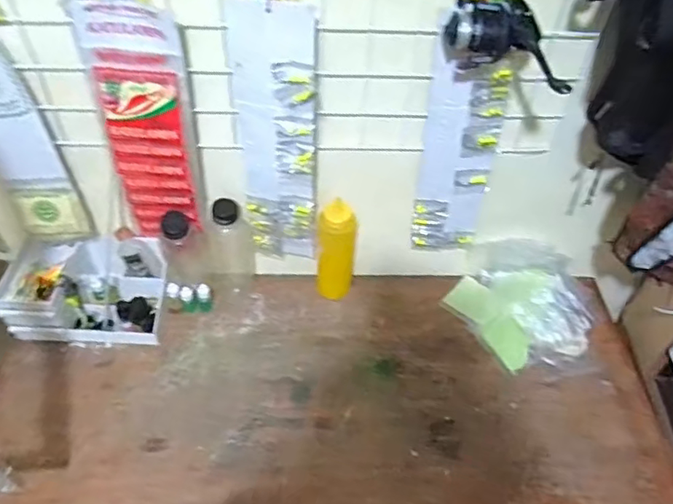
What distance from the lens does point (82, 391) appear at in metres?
0.82

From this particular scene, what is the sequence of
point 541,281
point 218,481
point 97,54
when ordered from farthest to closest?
1. point 541,281
2. point 218,481
3. point 97,54

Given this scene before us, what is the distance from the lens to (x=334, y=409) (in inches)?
31.97

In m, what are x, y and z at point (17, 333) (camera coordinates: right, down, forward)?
(-0.489, 0.125, 0.849)

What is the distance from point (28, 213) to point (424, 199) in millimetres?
589

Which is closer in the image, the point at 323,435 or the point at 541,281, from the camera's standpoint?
the point at 323,435

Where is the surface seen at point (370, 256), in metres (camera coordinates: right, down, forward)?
(0.058, 0.007, 0.949)

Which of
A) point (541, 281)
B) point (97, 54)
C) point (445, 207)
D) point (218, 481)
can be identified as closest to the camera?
point (97, 54)

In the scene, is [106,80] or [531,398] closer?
[106,80]

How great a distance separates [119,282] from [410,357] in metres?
0.48

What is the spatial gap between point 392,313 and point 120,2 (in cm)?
59.5

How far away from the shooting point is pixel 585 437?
0.81 metres

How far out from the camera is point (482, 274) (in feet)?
3.19

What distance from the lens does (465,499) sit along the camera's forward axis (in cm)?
74.7

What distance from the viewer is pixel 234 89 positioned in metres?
0.70

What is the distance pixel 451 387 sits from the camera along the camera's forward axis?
33.15 inches

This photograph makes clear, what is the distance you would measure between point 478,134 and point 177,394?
22.38 inches

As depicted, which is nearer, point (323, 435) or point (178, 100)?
point (178, 100)

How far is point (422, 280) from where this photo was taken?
3.225ft

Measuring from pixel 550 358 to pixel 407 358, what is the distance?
9.13 inches

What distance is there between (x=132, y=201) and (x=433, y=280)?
1.695 feet

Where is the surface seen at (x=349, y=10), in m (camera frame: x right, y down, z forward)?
(0.016, -0.279, 0.640)

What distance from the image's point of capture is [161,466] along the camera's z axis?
0.75 metres
